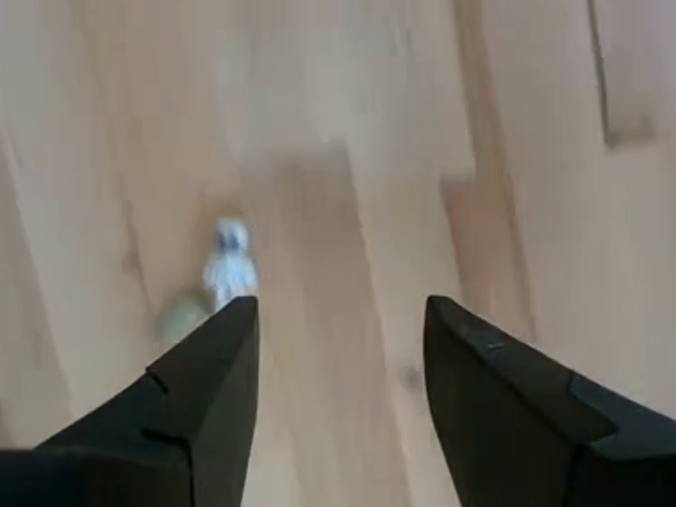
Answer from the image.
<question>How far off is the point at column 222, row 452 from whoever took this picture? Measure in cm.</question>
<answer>7.2</answer>
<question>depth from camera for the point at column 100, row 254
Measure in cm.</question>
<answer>22.6</answer>
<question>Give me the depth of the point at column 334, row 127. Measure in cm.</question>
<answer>21.0</answer>
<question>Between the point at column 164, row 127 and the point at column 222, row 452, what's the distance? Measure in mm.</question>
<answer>168</answer>
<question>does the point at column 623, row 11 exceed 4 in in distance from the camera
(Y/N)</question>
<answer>Y</answer>
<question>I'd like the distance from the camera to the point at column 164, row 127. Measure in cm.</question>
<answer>21.5</answer>
